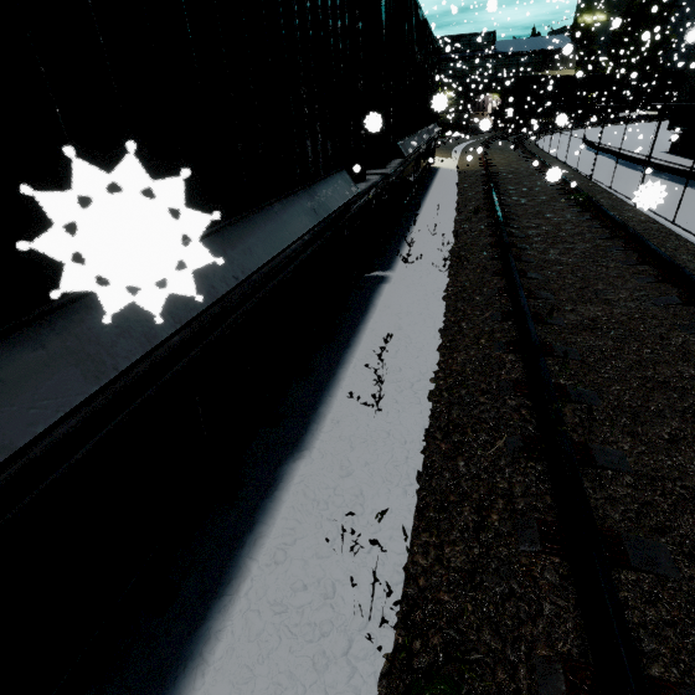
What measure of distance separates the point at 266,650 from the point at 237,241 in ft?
6.67

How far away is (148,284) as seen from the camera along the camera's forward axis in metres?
0.51

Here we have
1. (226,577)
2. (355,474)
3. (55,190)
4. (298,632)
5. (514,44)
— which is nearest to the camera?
(55,190)

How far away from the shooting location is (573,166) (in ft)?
52.4

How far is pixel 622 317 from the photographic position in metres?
4.54

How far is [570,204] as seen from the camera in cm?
951

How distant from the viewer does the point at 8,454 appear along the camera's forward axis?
102cm

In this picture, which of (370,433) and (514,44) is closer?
(370,433)

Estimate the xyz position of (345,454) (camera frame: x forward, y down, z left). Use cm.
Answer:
(293, 79, 1)

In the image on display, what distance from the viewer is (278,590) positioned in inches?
83.3

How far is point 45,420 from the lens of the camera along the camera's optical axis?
1.12m

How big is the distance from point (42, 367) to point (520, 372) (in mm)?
3555

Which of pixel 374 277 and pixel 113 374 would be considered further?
pixel 374 277

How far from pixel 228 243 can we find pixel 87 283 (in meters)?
1.70

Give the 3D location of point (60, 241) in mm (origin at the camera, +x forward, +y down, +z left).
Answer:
(446, -117, 316)

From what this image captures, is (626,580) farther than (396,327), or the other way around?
(396,327)

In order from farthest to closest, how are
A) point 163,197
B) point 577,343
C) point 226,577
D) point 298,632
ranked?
point 577,343 → point 226,577 → point 298,632 → point 163,197

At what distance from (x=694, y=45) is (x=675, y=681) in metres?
76.3

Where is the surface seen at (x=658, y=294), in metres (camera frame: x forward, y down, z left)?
(4.97, -0.67, -3.96)

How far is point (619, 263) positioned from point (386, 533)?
5815mm

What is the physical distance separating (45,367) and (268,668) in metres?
1.65

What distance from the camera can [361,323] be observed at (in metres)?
4.68

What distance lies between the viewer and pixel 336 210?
3445mm
